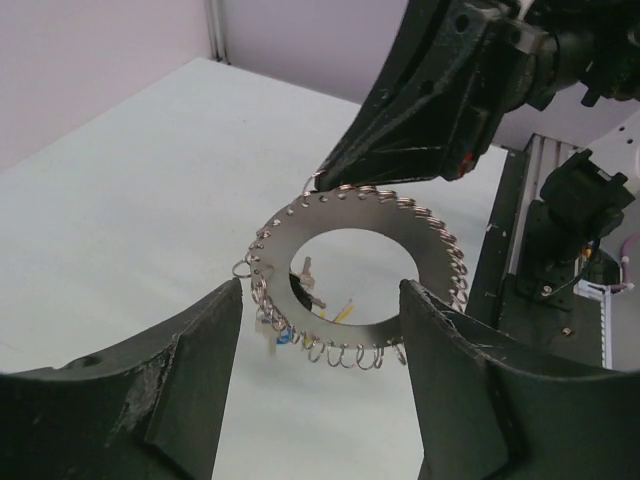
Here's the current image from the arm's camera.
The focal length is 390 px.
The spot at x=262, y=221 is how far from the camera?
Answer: About 56.0 cm.
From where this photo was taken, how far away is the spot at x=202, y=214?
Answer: About 56.1 cm.
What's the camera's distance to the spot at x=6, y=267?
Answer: About 47.9 cm.
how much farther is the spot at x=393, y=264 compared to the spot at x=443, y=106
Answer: About 30.7 cm.
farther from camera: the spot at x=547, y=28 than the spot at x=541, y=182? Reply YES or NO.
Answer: NO.
